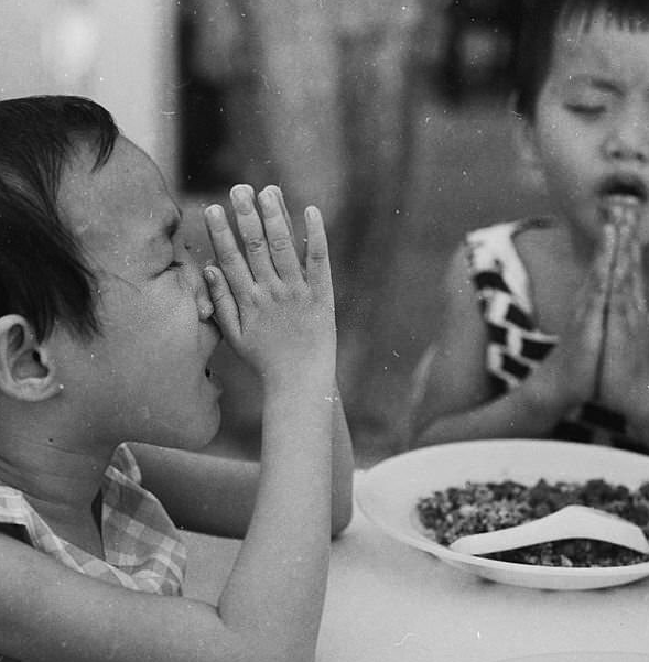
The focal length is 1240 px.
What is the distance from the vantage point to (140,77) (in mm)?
985

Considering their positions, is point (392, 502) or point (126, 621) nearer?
point (126, 621)

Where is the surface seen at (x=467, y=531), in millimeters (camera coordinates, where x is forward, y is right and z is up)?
(842, 96, -134)

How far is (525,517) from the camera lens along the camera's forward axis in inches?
34.8

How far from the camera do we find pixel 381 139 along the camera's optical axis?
119cm

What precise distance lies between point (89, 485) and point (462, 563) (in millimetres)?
238

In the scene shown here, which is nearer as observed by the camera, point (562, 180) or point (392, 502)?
point (392, 502)

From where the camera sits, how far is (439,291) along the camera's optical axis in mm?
1271

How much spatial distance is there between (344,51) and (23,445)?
57cm

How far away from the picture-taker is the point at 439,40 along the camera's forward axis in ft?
3.83

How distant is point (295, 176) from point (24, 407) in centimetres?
49

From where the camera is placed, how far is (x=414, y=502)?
91 centimetres

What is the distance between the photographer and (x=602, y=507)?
90cm

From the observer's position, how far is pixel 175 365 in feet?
2.45

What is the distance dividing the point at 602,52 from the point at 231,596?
693 millimetres

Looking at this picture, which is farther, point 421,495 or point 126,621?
point 421,495

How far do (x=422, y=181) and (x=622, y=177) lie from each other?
0.61 feet

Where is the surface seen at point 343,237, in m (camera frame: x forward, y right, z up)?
(1.20, 0.02, 0.09)

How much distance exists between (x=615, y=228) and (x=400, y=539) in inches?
20.0

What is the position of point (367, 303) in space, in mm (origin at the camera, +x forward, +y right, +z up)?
(1256, 43, 28)

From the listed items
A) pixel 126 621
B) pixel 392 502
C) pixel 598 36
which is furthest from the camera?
pixel 598 36

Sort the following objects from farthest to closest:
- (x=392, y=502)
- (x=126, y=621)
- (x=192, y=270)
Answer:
(x=392, y=502), (x=192, y=270), (x=126, y=621)

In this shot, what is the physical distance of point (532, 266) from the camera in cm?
124
